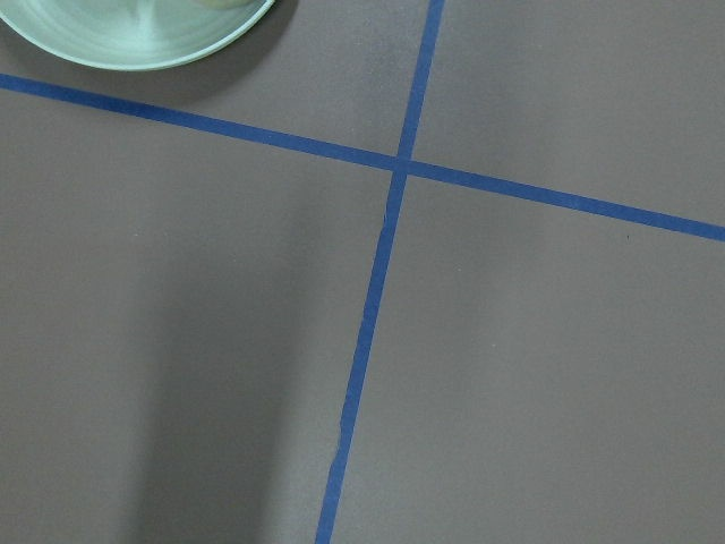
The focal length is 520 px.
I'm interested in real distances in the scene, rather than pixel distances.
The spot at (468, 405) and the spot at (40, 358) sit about 29 cm from each other.
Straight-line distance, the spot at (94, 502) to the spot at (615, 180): 42 cm.
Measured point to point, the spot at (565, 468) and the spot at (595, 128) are 24 cm apart.
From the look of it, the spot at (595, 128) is 37 cm from the camera.
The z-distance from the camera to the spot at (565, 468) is 35 cm.
